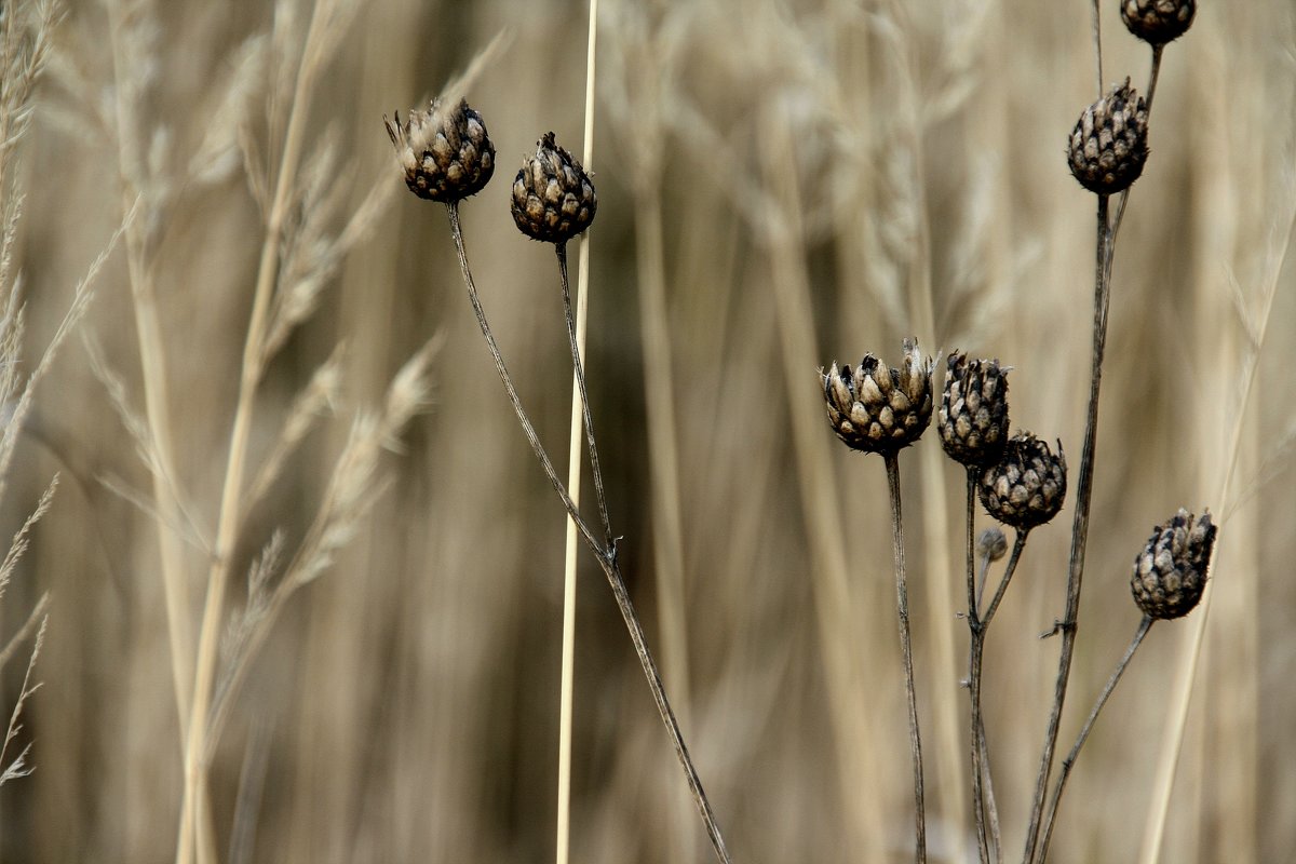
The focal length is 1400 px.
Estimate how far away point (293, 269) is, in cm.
34.9
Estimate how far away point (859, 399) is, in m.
0.248
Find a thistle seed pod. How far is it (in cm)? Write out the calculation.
Location: (880, 402)
Opposite edges: (828, 421), (931, 381)
Span in the image = √((931 - 828)² + (421 - 381)²) = 110 px
True span ≈ 1.9 cm
Distance from the camera = focal length × true span / span in the image = 1400 × 1.9 / 110 = 24.2 cm
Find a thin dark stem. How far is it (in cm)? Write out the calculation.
Location: (584, 400)
Opposite edges: (558, 244), (608, 547)
Span in the image = √((608 - 558)² + (547 - 244)²) = 307 px
True span ≈ 5.8 cm
Distance from the camera = focal length × true span / span in the image = 1400 × 5.8 / 307 = 26.4 cm
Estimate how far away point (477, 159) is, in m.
0.263
